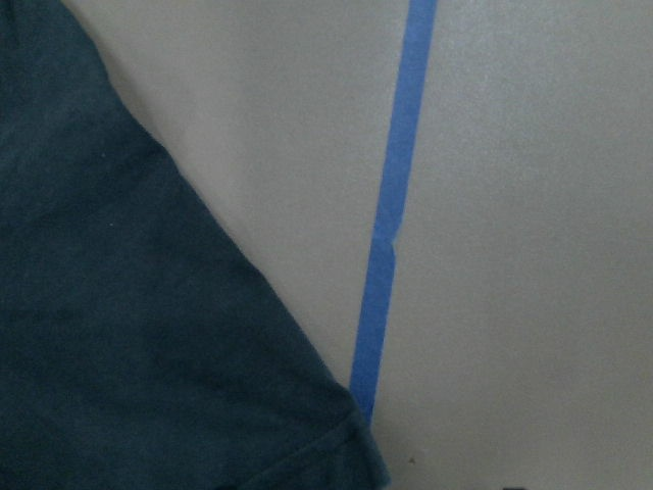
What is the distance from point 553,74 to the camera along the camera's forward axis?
173mm

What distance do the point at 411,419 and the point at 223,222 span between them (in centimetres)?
10.1

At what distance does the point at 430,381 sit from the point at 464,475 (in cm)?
3.5

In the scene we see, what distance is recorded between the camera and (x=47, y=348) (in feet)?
0.600

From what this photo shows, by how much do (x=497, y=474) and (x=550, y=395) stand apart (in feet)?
0.111

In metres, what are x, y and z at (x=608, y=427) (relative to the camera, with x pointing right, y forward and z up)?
(0.098, 0.165, -0.064)

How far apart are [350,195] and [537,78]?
8.1 cm

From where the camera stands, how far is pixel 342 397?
0.567 ft

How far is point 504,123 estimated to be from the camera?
174mm

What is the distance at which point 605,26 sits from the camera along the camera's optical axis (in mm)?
172

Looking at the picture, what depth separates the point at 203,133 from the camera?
0.184 meters

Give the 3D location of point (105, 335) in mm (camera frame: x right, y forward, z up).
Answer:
(-86, 182, -36)

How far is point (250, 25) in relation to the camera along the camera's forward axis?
18.5 cm

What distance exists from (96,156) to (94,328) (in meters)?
0.067

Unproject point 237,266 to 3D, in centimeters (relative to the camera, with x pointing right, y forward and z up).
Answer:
(-3.5, 18.0, -0.9)

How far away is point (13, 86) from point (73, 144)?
3.6 cm

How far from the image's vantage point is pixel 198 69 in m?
0.186

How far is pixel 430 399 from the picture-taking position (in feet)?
0.562
